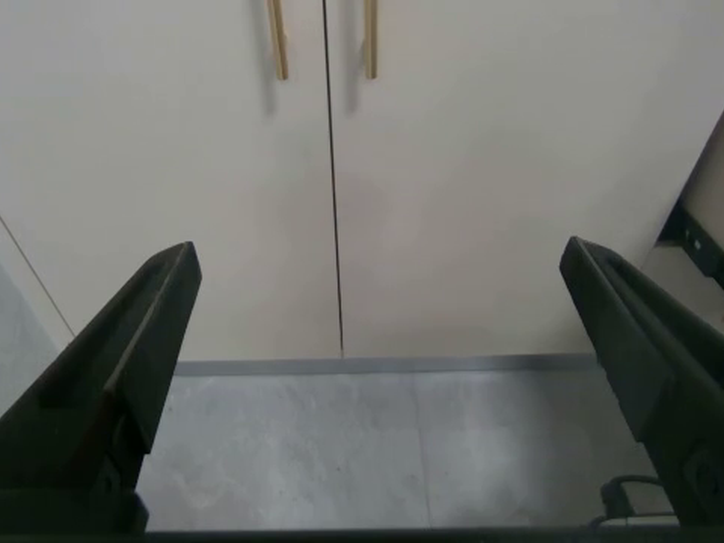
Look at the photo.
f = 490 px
[request] Please tell me the depth of the point at 248,273 as seen from the camera. (in inches) Reply in plain English.
[reply] The point at 248,273 sits about 27.2 inches away.
[request] How much distance separates the camera from the point at 706,300 in inches? Reply in plain English.
[reply] 27.5 inches.
[request] Which is further into the scene, the point at 261,29 or the point at 614,237? Reply in plain English.
[reply] That's the point at 614,237.
[request] From where the camera stands, is the point at 723,106 or the point at 518,230 closer? Reply in plain English.
[reply] Going with the point at 723,106.
[request] Q: distance between the point at 518,230 and the point at 614,237 in inches? Reply in plain English.
[reply] Straight line: 4.8 inches.
[request] Let me know the depth of the point at 555,187. (in inches) Reply in plain English.
[reply] 22.8 inches or so.
